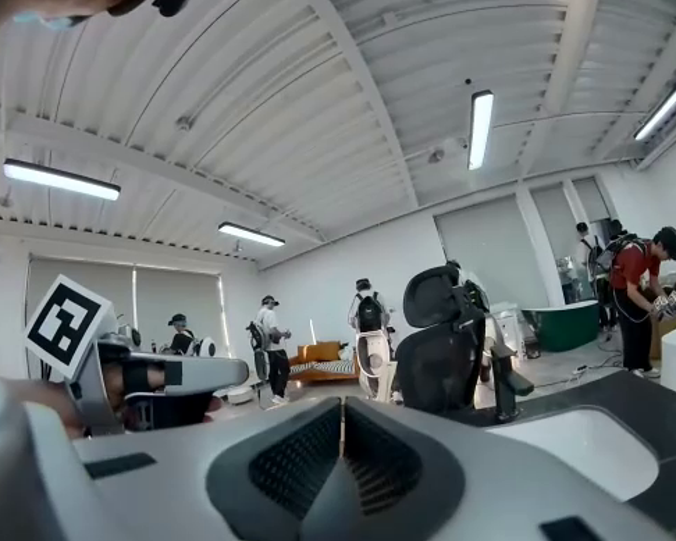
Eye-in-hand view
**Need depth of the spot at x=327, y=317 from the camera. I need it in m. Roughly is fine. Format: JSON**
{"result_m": 4.05}

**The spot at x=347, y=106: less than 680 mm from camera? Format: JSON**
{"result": false}

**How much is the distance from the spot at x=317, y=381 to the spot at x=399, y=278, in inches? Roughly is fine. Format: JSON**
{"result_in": 94}

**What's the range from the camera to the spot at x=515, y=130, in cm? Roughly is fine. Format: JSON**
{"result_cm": 193}

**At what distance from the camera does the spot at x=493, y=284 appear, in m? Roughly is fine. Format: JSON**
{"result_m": 2.92}

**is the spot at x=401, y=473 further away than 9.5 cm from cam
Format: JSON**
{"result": false}

